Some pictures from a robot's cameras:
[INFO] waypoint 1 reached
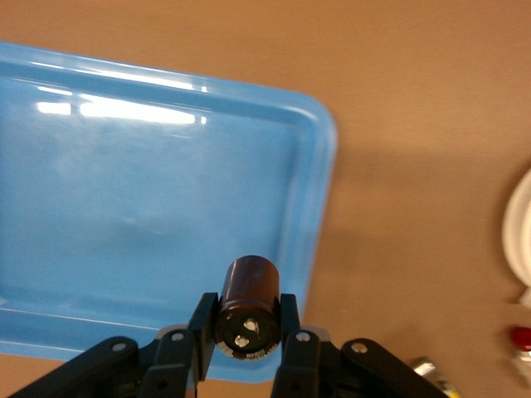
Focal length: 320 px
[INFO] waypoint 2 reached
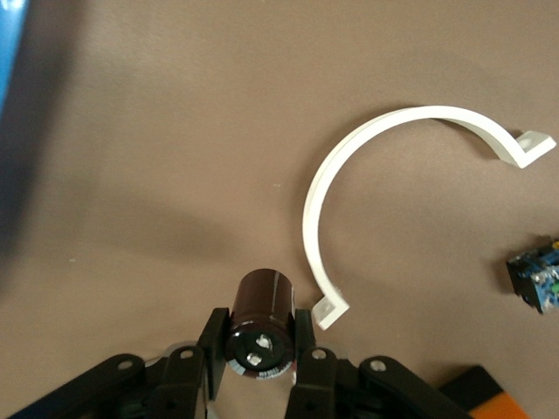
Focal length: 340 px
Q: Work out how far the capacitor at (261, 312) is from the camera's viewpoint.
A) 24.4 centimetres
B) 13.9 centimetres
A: B)
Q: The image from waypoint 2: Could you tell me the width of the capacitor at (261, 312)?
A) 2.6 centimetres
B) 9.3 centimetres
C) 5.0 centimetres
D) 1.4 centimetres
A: A)
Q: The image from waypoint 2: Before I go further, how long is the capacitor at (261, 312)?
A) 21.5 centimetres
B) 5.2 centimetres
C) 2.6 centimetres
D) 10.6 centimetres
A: B)
